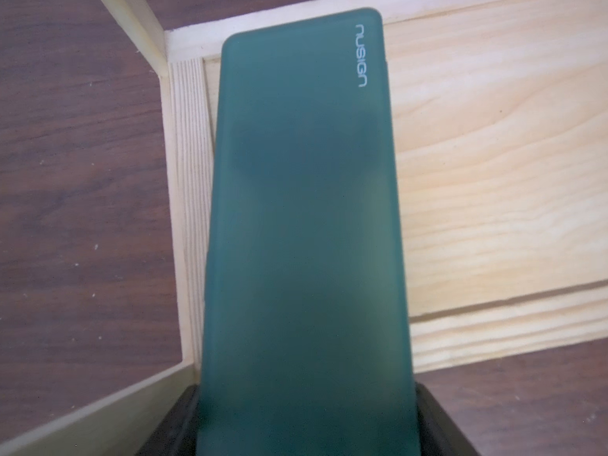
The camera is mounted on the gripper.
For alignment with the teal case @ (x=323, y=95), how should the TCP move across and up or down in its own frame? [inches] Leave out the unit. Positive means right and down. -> 0.1, -3.4
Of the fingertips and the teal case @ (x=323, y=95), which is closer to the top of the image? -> the teal case @ (x=323, y=95)
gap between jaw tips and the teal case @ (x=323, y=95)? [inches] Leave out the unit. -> 4.0
